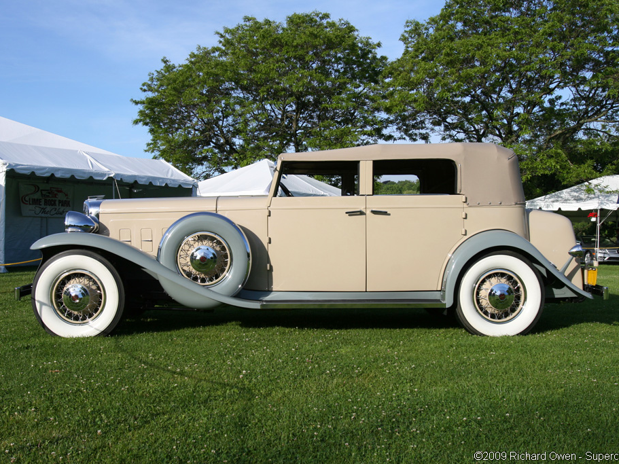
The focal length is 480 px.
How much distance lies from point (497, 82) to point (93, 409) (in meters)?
21.0

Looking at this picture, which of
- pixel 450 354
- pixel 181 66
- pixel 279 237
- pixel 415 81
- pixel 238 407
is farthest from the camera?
pixel 181 66

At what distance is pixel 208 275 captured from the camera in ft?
15.9

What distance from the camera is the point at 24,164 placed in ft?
38.9

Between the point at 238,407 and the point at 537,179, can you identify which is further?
the point at 537,179

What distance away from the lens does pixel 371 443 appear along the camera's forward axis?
2.57 metres

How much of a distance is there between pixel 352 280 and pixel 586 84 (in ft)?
61.1

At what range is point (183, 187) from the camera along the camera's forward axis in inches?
603

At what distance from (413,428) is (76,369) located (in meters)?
2.59

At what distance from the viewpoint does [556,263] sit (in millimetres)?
5173

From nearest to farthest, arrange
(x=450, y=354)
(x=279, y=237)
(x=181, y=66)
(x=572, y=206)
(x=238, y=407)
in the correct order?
1. (x=238, y=407)
2. (x=450, y=354)
3. (x=279, y=237)
4. (x=572, y=206)
5. (x=181, y=66)

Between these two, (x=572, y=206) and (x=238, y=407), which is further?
(x=572, y=206)

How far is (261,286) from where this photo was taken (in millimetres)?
5019

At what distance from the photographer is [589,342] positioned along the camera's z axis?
4.72 metres

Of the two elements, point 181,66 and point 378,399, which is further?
point 181,66

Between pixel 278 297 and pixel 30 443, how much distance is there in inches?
105

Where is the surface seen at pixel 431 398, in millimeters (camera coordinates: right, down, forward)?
(807, 1104, 3176)

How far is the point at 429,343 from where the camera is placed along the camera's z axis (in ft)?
15.2

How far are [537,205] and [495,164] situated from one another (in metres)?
15.6

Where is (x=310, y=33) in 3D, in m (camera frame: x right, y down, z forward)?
(0.03, -9.52, 22.92)

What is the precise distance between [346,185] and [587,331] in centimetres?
309

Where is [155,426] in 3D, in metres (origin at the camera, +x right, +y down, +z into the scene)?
(-0.89, 1.13, 2.77)

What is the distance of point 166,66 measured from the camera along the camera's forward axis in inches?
1105
